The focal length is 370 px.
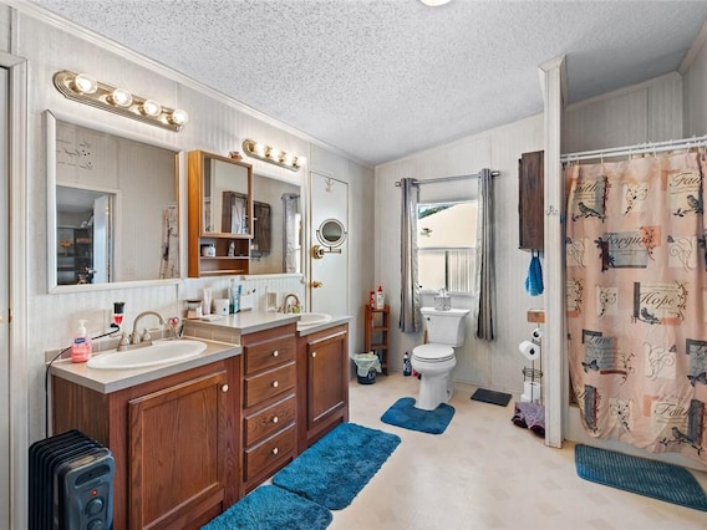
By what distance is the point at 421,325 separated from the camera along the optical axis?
156 inches

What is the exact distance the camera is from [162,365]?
1575mm

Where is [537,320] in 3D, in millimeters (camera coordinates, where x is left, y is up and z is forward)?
(-1356, -409, 2689)

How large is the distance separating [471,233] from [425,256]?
1.81ft

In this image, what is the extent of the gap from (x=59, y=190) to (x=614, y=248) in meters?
3.16

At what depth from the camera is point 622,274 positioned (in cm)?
239

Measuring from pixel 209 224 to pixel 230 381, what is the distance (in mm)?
970

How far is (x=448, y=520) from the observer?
179cm

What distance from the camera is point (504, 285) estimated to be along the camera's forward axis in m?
3.54

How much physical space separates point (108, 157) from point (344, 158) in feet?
7.59

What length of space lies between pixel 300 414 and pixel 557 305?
1.89 meters

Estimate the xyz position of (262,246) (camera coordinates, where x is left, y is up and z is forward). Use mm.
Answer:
(691, 136, 2777)

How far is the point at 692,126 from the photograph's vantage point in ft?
8.71

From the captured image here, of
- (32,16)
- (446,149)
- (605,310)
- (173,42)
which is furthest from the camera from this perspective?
(446,149)

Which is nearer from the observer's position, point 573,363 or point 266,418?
point 266,418

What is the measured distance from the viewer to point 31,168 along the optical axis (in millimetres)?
1595

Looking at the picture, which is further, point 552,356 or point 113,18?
point 552,356

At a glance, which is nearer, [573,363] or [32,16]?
[32,16]

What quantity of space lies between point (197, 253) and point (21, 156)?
35.1 inches

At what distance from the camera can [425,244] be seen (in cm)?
399

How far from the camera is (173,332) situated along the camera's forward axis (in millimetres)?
2131

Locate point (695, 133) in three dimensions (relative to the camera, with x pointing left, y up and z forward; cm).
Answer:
(-244, 94, 260)

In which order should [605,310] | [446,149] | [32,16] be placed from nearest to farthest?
[32,16] < [605,310] < [446,149]
